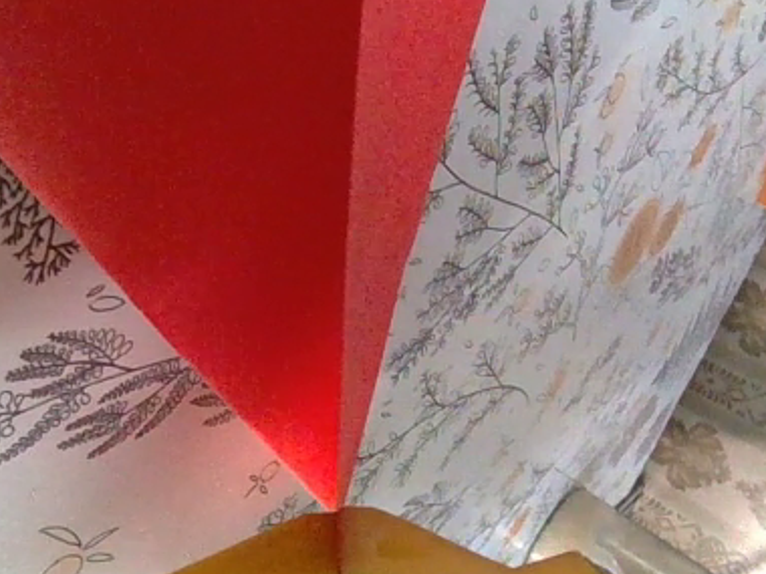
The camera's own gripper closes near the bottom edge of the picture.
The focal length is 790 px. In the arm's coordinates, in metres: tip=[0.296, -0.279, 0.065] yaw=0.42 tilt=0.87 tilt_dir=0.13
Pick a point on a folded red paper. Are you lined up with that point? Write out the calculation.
Folded red paper: at (200, 41)
Going straight down, the gripper lands at: (97, 361)
Error right in the image ≈ 0.003 m
Error up in the image ≈ 0.058 m
Image right, in the arm's axes = (cos(yaw), sin(yaw)) = (cos(0.42), sin(0.42)) = (0.913, 0.408)
Image up, in the arm's axes = (-sin(yaw), cos(yaw)) = (-0.408, 0.913)
Move = error right × image right + error up × image up = 0.003 × (0.913, 0.408) + 0.058 × (-0.408, 0.913) = (-0.021, 0.054) m
New position = tip + move = (0.296, -0.279) + (-0.021, 0.054) = (0.275, -0.225) m
Length of the move = √((-0.021)² + 0.054²) = 0.058 m
Lined up (within 0.02 m)? 0.058 ≥ 0.02, so no
